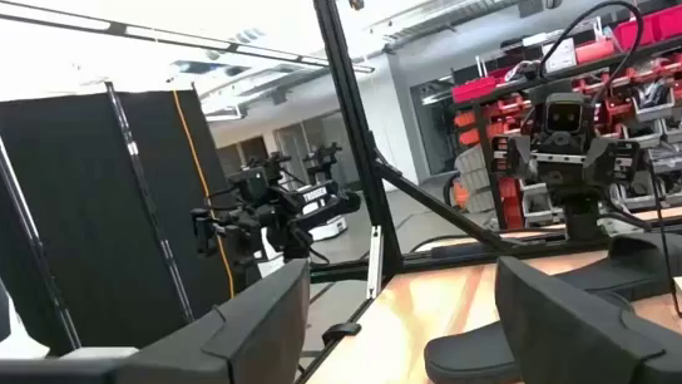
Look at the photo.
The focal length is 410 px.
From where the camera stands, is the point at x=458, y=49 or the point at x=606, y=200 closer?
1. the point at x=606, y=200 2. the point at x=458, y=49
1. the point at x=606, y=200
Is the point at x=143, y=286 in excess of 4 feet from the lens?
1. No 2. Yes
2. Yes
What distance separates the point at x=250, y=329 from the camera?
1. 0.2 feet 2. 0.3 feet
1. 0.2 feet
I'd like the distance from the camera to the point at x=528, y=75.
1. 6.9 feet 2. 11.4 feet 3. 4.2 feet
1. 6.9 feet
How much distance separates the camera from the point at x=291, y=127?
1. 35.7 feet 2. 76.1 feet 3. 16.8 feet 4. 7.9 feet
3. 16.8 feet
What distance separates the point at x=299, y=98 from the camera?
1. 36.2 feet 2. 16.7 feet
2. 16.7 feet
